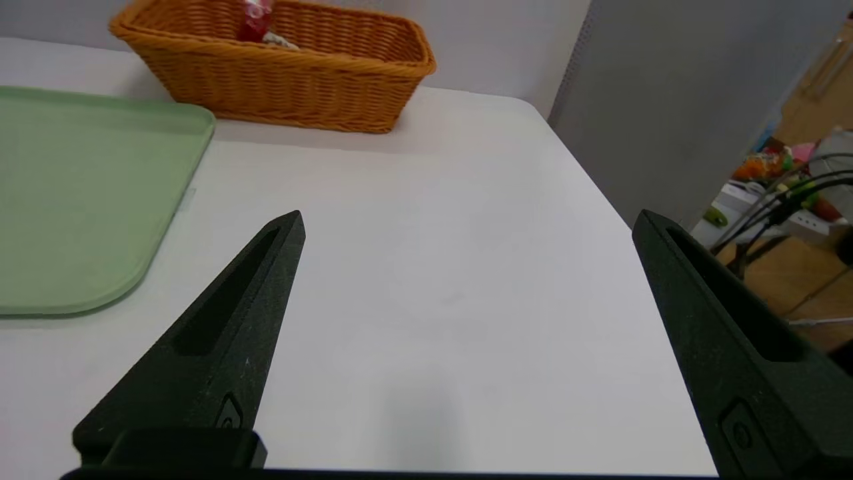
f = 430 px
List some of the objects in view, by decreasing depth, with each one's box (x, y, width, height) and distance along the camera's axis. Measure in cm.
- brown wicker basket: [110, 0, 326, 133]; 40.0 cm
- green tray: [0, 87, 215, 228]; 32.3 cm

